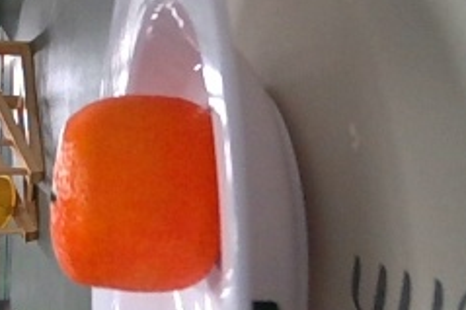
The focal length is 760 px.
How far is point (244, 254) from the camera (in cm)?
14.4
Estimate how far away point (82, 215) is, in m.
0.233
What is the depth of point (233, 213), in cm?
14.7
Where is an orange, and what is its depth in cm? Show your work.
Location: (137, 217)
Endpoints: (135, 96), (135, 289)
Size in pixels = 289 − 96 = 193 px
Real size ≈ 6.1 cm
Depth = focal length × real size / size in pixels = 760 × 6.1 / 193 = 24.0 cm
